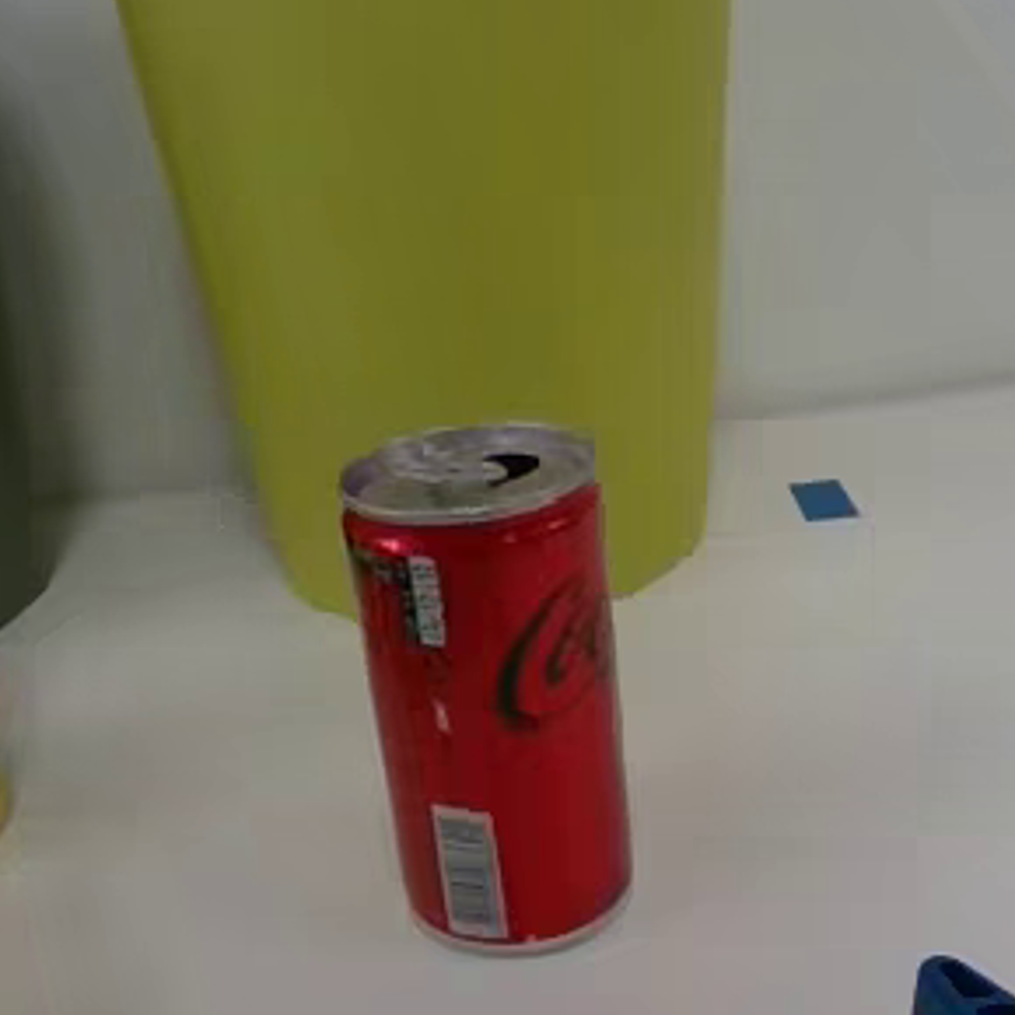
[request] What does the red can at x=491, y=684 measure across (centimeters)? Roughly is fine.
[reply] 5
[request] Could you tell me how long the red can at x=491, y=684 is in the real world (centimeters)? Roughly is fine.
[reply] 11
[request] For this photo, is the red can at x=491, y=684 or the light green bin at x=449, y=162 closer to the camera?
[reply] red can
